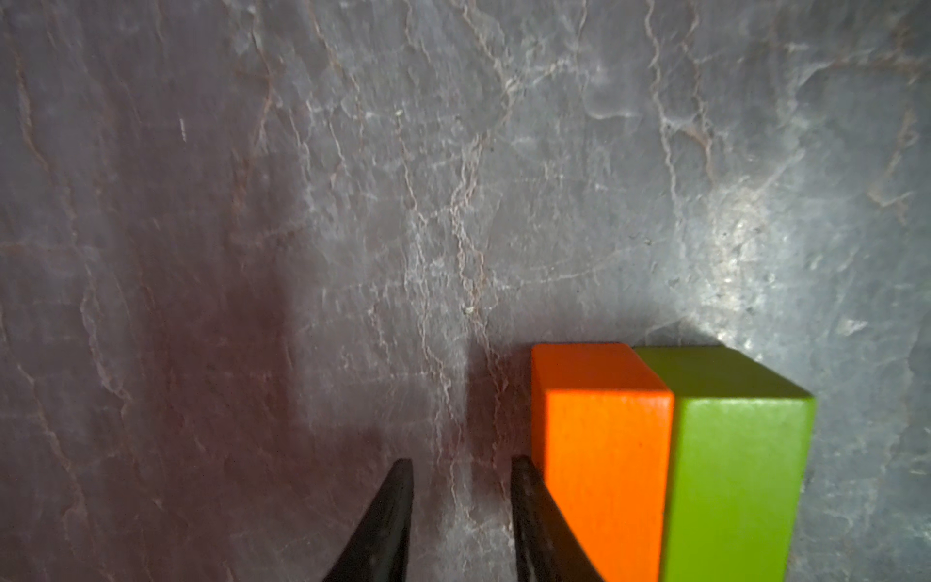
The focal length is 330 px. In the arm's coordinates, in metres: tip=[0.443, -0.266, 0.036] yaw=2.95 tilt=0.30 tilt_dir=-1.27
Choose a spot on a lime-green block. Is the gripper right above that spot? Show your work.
Lime-green block: at (745, 415)
Where the gripper would land: (470, 429)
Error right in the picture ≈ 0.066 m
Error up in the picture ≈ 0.028 m
Picture right, in the arm's axes = (cos(yaw), sin(yaw)) = (cos(2.95), sin(2.95)) = (-0.982, 0.190)
Picture up, in the arm's axes = (-sin(yaw), cos(yaw)) = (-0.190, -0.982)
Move = error right × picture right + error up × picture up = 0.066 × (-0.982, 0.190) + 0.028 × (-0.190, -0.982) = (-0.070, -0.015) m
Goal = tip + move = (0.443, -0.266) + (-0.070, -0.015) = (0.373, -0.281) m
Distance to move = √((-0.070)² + (-0.015)²) = 0.072 m
Lined up (within 0.02 m)? 0.072 ≥ 0.02, so no
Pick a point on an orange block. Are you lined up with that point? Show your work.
Orange block: at (602, 401)
Where the gripper would land: (470, 429)
Error right in the picture ≈ 0.035 m
Error up in the picture ≈ 0.029 m
Picture right, in the arm's axes = (cos(yaw), sin(yaw)) = (cos(2.95), sin(2.95)) = (-0.982, 0.190)
Picture up, in the arm's axes = (-sin(yaw), cos(yaw)) = (-0.190, -0.982)
Move = error right × picture right + error up × picture up = 0.035 × (-0.982, 0.190) + 0.029 × (-0.190, -0.982) = (-0.040, -0.022) m
Goal = tip + move = (0.443, -0.266) + (-0.040, -0.022) = (0.403, -0.288) m
Distance to move = √((-0.040)² + (-0.022)²) = 0.046 m
Lined up (within 0.02 m)? 0.046 ≥ 0.02, so no
